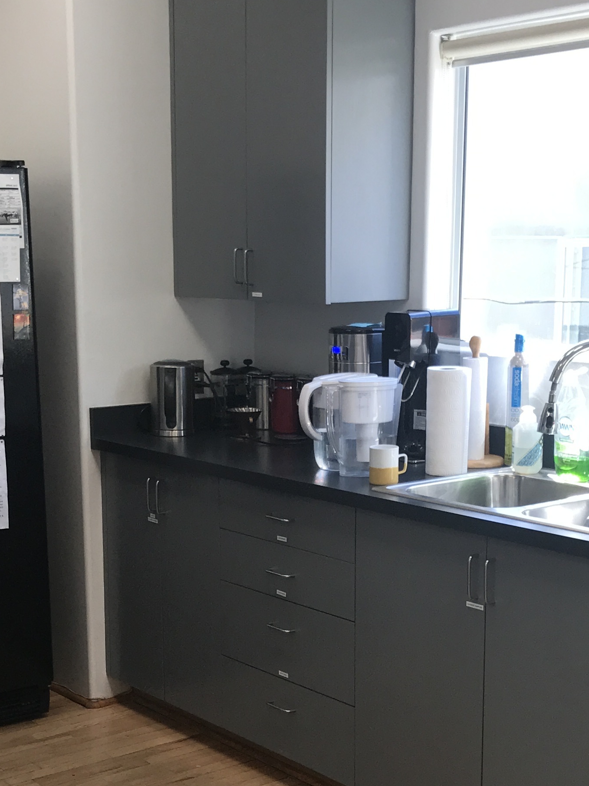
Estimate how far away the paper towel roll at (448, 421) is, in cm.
377.2
